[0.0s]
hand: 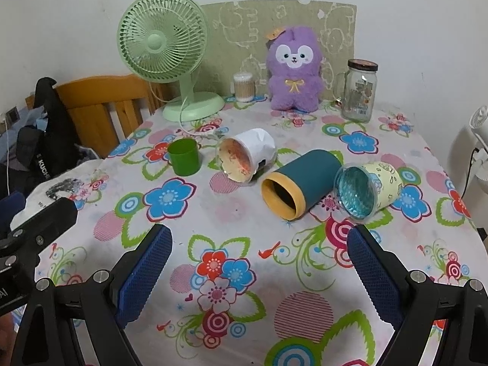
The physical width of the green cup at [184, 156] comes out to 5 cm.
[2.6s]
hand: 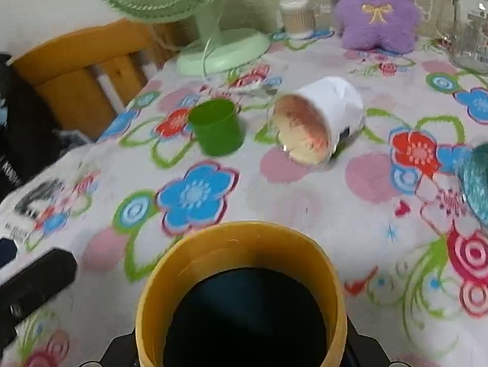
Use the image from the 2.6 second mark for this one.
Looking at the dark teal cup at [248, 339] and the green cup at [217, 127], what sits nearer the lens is the dark teal cup.
